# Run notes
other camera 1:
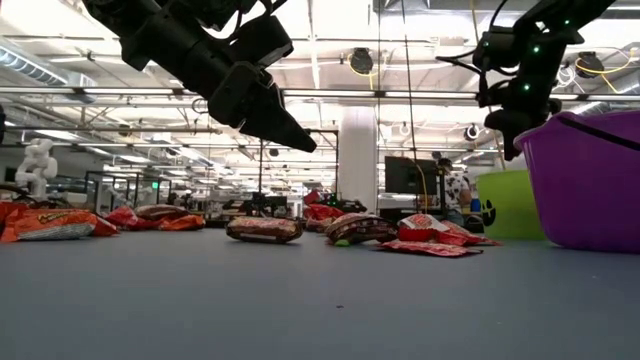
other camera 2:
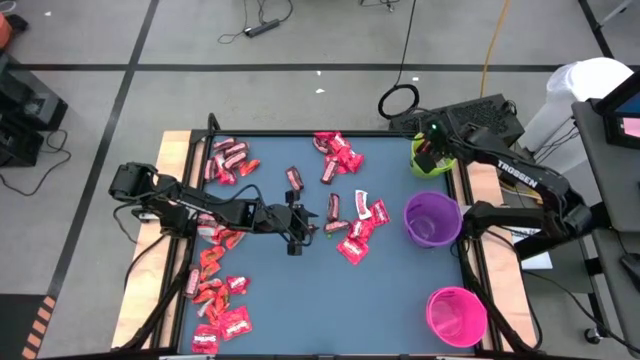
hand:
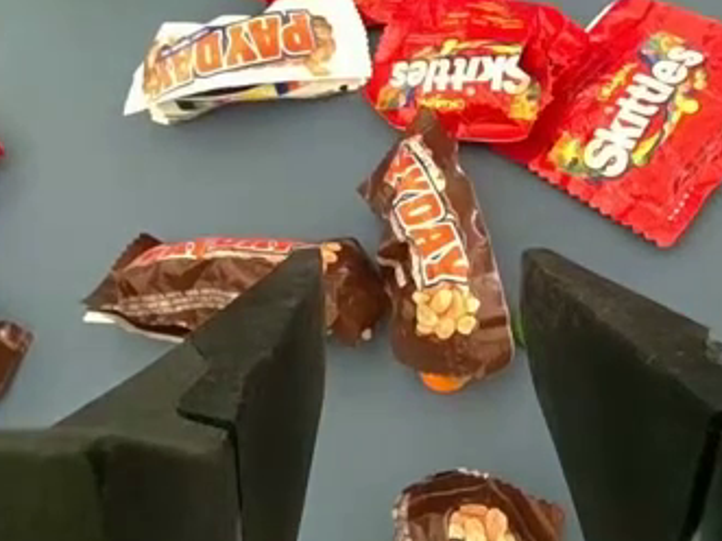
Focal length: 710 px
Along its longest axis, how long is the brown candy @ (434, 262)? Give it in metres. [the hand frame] 0.079 m
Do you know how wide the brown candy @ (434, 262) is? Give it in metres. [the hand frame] 0.032 m
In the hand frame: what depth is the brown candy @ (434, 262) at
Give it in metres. 0.191 m
